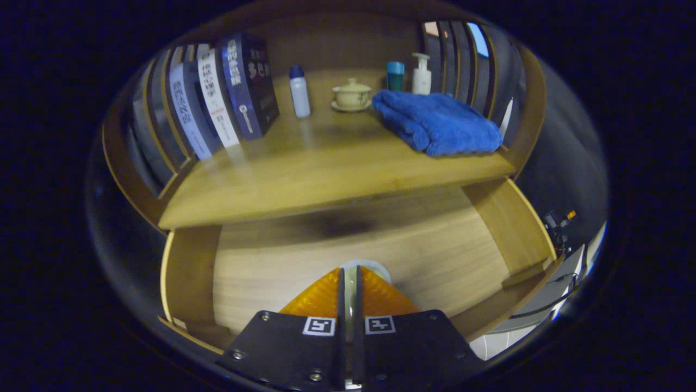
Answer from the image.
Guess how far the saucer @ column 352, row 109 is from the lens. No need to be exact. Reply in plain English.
The saucer @ column 352, row 109 is at a depth of 31cm.

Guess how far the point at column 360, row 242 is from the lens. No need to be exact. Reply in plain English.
The point at column 360, row 242 is at a depth of 26cm.

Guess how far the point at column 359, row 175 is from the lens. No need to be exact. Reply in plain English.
The point at column 359, row 175 is at a depth of 18cm.

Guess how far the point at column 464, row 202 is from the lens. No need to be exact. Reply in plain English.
The point at column 464, row 202 is at a depth of 30cm.

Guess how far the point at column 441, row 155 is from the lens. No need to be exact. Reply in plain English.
The point at column 441, row 155 is at a depth of 20cm.

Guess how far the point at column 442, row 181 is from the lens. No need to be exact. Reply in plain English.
The point at column 442, row 181 is at a depth of 17cm.

